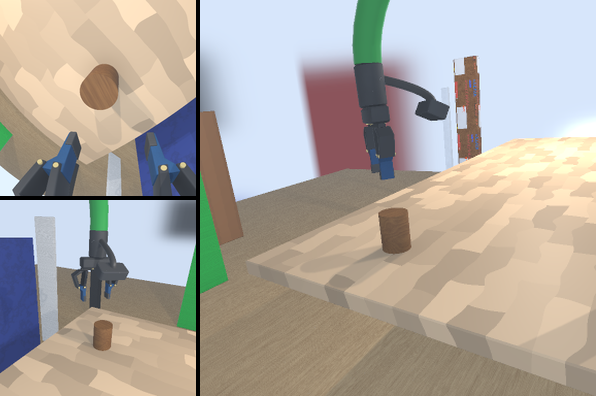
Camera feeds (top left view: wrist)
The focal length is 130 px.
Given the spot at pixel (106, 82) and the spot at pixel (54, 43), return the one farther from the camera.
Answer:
The spot at pixel (54, 43)
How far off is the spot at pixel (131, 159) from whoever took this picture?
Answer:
162.2 centimetres
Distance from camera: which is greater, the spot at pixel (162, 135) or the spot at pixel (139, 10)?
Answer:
The spot at pixel (162, 135)
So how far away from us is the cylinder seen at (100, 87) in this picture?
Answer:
17.8 centimetres
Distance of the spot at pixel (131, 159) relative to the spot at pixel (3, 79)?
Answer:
176.9 centimetres
